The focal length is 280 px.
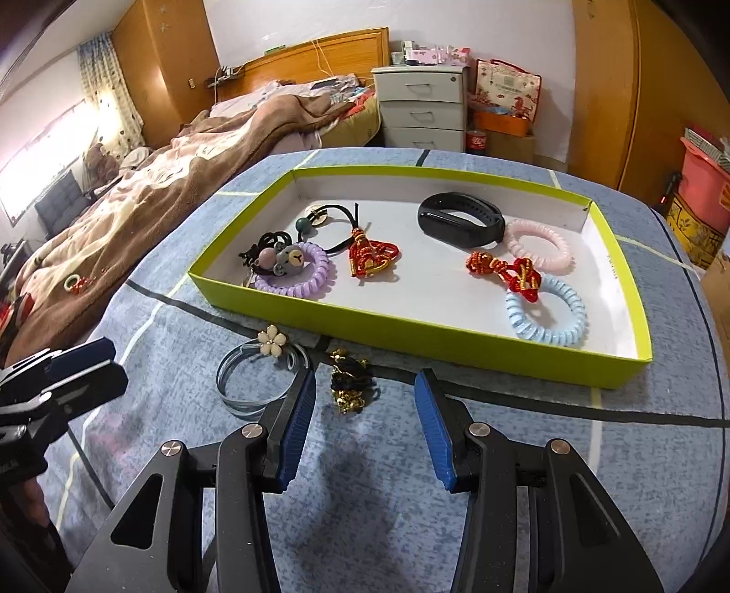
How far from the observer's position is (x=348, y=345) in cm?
14.8

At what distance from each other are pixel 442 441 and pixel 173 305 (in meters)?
0.215

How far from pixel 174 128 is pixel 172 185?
1.640 metres

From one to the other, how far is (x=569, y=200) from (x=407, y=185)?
5.47 inches

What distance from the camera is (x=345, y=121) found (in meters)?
0.932

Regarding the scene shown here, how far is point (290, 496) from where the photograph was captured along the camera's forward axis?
100 millimetres

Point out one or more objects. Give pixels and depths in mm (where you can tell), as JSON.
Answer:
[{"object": "lime-green tray", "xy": [455, 335], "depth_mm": 110}, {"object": "black band", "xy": [461, 219]}, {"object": "cream flower", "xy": [271, 341], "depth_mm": 140}, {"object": "bear charm", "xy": [296, 269], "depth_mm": 183}]

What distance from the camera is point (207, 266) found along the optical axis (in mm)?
178

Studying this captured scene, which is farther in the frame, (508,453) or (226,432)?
(226,432)

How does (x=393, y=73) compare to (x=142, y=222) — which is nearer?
(x=142, y=222)

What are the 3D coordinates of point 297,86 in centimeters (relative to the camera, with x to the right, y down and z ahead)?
(-37.8, -127.5, 122.6)

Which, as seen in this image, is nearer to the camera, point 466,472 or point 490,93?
point 466,472

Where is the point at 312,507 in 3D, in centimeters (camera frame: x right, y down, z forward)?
(-2.2, 8.6, 9.7)

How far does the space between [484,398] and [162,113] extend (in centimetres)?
258.7

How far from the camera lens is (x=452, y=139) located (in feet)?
3.491

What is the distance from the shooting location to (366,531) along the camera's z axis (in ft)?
0.291

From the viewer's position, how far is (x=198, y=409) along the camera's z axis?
133mm

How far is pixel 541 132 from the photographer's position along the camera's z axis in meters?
1.133
